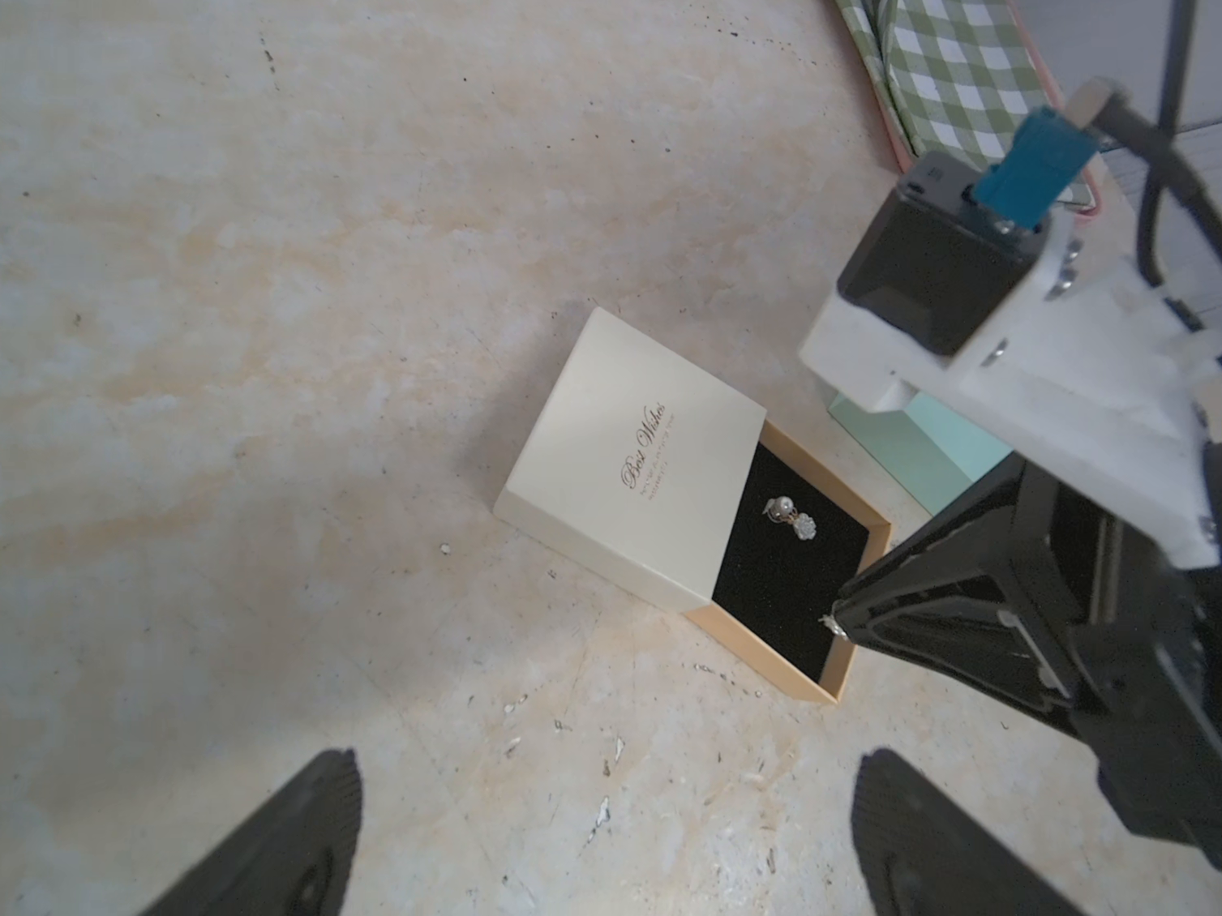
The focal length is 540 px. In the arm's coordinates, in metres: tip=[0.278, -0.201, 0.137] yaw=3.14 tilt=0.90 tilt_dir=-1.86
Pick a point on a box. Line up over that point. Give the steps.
Box: pixel (650, 461)
Where the gripper would land: (481, 726)
Error right in the picture ≈ 0.056 m
Error up in the picture ≈ 0.092 m
Picture right, in the arm's axes = (cos(yaw), sin(yaw)) = (cos(3.14), sin(3.14)) = (-1.000, 0.002)
Picture up, in the arm's axes = (-sin(yaw), cos(yaw)) = (-0.002, -1.000)
Move = error right × picture right + error up × picture up = 0.056 × (-1.000, 0.002) + 0.092 × (-0.002, -1.000) = (-0.056, -0.092) m
Target = tip + move = (0.278, -0.201) + (-0.056, -0.092) = (0.222, -0.293) m
Distance to move = √((-0.056)² + (-0.092)²) = 0.108 m
Lined up to begin with (within 0.02 m)? 0.108 ≥ 0.02, so no
